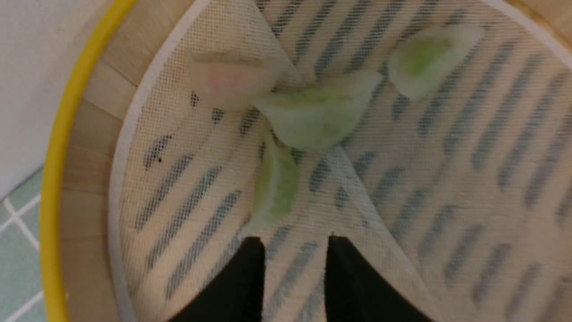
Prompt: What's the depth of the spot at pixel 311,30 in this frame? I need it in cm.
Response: Approximately 20.7 centimetres.

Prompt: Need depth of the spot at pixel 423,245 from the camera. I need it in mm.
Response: Approximately 189 millimetres.

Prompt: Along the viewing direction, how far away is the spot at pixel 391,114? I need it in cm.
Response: Approximately 20.1 centimetres.

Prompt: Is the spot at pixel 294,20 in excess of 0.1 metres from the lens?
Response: Yes.

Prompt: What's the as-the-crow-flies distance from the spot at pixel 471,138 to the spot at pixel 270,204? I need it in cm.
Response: Approximately 10.4 centimetres.

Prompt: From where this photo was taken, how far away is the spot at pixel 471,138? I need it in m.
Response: Approximately 0.198 metres.

